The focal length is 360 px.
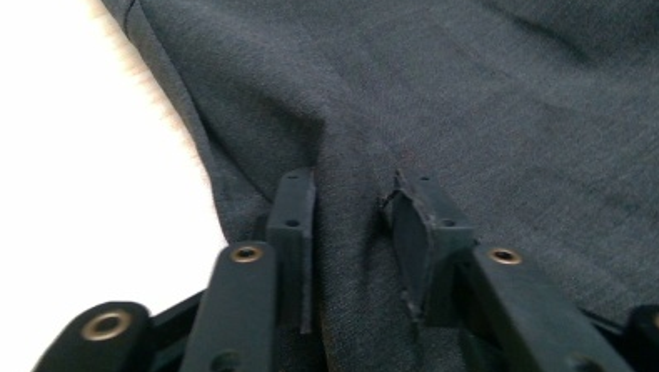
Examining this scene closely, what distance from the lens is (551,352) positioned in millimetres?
50

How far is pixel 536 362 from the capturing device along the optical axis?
49 mm

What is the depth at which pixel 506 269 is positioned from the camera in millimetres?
67

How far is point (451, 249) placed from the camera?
7.7 centimetres

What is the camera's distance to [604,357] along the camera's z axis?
4.9 cm

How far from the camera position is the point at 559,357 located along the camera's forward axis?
0.162 ft

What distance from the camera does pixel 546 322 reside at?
55 mm

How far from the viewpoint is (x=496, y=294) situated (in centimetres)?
6.2

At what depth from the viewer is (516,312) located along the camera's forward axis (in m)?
0.057
